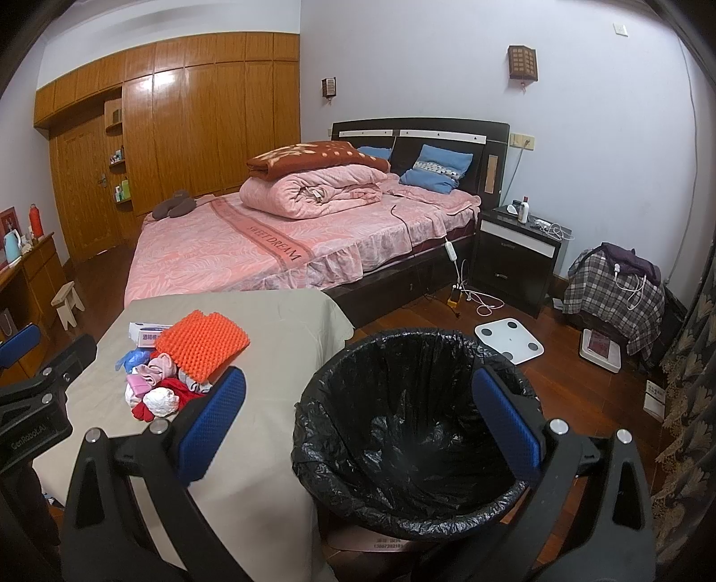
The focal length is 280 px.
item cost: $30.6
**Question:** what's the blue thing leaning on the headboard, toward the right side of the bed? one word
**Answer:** pillow

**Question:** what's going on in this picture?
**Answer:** a gripper is held over a bin lined with a black bag, next to a cloth-covered table with a small pile of things on it, with a big bed and wooden wardrobe behind.

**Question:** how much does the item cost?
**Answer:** $30.6

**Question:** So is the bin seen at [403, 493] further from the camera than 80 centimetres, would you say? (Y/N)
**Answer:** N

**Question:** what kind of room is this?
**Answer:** a bedroom

